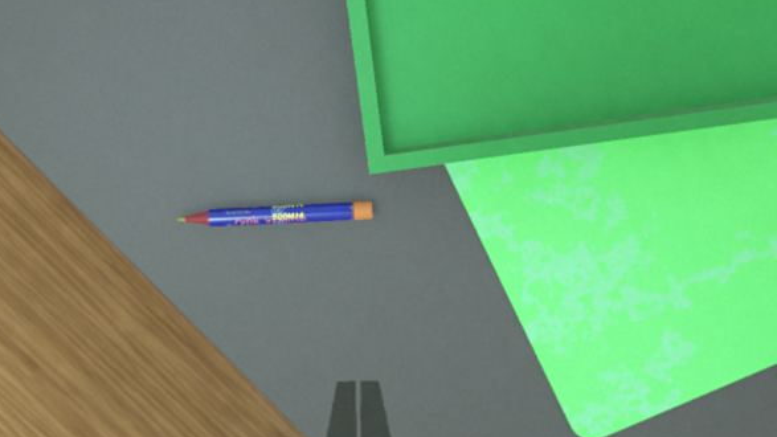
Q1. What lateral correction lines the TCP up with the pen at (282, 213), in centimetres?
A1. left 3.6 centimetres

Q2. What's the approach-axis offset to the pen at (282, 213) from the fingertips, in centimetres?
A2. 16.8 centimetres

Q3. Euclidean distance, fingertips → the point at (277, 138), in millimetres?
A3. 184 millimetres

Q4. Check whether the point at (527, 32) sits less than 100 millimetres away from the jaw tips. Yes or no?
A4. no

